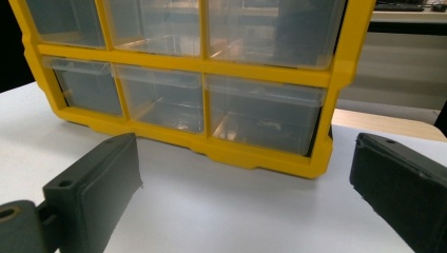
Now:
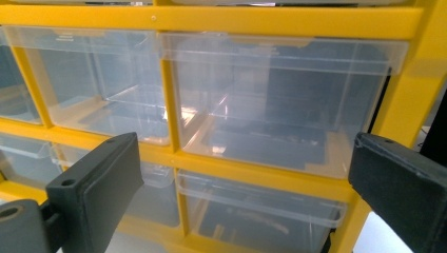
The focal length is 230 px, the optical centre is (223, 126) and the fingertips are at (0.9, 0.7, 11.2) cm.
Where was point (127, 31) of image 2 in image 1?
out of view
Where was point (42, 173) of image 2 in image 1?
[100, 96]
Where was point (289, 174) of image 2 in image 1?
[286, 69]
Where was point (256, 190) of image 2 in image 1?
[262, 84]
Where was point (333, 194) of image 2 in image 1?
[315, 81]
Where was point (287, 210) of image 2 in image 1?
[283, 97]
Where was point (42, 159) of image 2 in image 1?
[103, 75]
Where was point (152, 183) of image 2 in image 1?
[186, 85]
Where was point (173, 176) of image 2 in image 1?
[201, 80]
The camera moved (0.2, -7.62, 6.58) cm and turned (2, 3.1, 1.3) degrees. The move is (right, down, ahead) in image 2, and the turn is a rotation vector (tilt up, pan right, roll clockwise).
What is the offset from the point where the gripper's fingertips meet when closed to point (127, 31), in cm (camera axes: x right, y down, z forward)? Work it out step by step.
In image 1: out of view, so can't triangulate
Depth: about 12.8 cm
Right of the camera = (x - centre x) * depth / focal length = (127 - 223) * 12.8 / 230 = -5.3 cm
Down from the camera = (y - centre y) * depth / focal length = (31 - 126) * 12.8 / 230 = -5.3 cm
From the fingertips = (right, down, depth) - fingertips = (-5.3, -5.3, 12.8) - (0.9, 0.7, 11.2) = (-6.2, -6.0, 1.6) cm
If I closed now, would that point be between the fingertips? no
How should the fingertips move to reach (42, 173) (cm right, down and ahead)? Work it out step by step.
In image 1: (100, 96)
Lens distortion: small
With the camera's turn undone = (100, 96) rotated by (-2, -3.1, -1.3) degrees = (83, 106)
Shift in y = 106 - 173 = -67 px
Pixels from centre = 106 - 126 = -20 px
Depth = (focal length * move down - pixels from centre * move ahead) / shift = (230 * (-7.62) - (-20) * 6.58) / (-67) = (-1752.6 - (-131.6)) / (-67) = -1621 / (-67) = 24.2 cm
Right of the camera: about -19.2 cm
Down from the camera: about 5.0 cm
From the fingertips = (right, down, depth) - fingertips = (-19.2, 5.0, 24.2) - (0.9, 0.7, 11.2) = (-20.1, 4.3, 13.0) cm
If I closed now, would that point be between the fingertips? no
